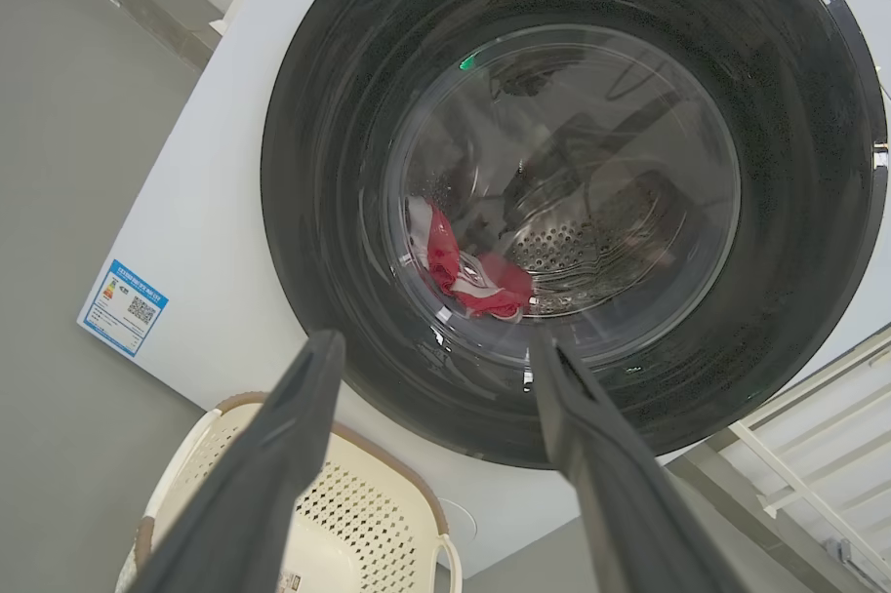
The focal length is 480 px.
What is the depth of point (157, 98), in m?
0.801
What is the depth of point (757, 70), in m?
0.298
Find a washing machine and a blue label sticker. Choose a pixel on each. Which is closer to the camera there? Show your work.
Washing machine: at (618, 129), depth ≈ 37.2 cm
Blue label sticker: at (127, 304), depth ≈ 45.0 cm
Compare the depths: 37.2 < 45.0
Answer: washing machine
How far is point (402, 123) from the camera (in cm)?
35.6
